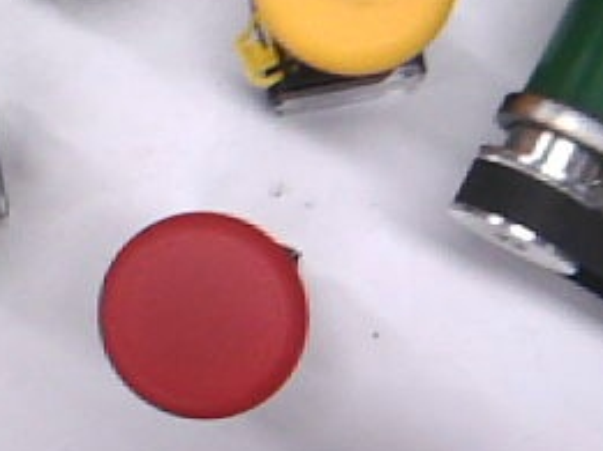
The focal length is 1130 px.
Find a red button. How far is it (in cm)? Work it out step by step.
Location: (206, 315)
Opposite edges: (98, 315), (308, 315)
Span in pixels = 308 − 98 = 210 px
Actual span ≈ 3.8 cm
Depth = focal length × actual span ÷ span in pixels = 1130 × 3.8 ÷ 210 = 20.4 cm
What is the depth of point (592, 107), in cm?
20.8
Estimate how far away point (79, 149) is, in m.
0.28
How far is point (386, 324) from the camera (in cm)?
28.1
